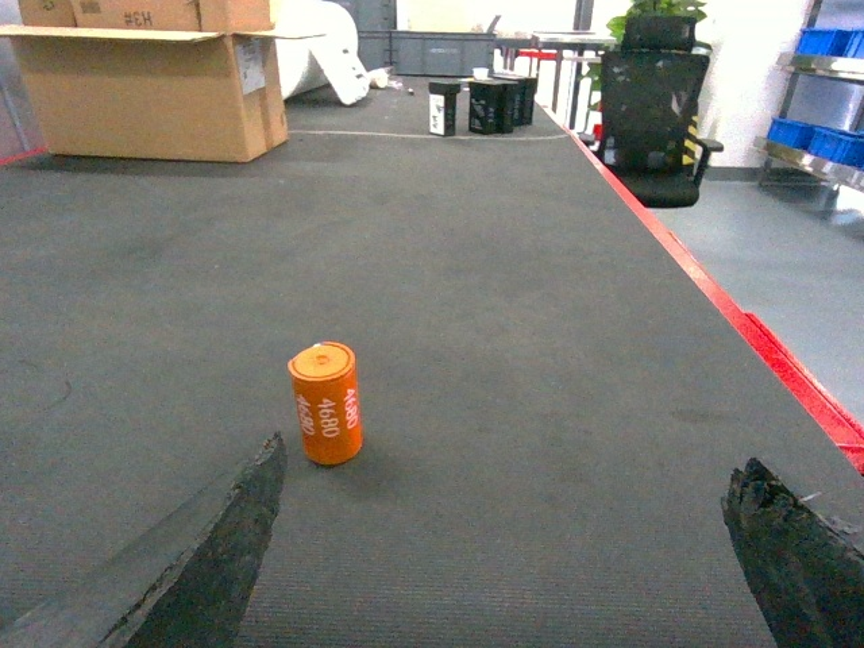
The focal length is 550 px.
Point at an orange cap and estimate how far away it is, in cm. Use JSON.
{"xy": [324, 405], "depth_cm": 36.8}
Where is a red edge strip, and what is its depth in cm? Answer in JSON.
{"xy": [755, 339], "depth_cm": 58.1}
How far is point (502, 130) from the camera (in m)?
1.527
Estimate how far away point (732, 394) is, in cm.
49.1
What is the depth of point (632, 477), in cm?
39.9
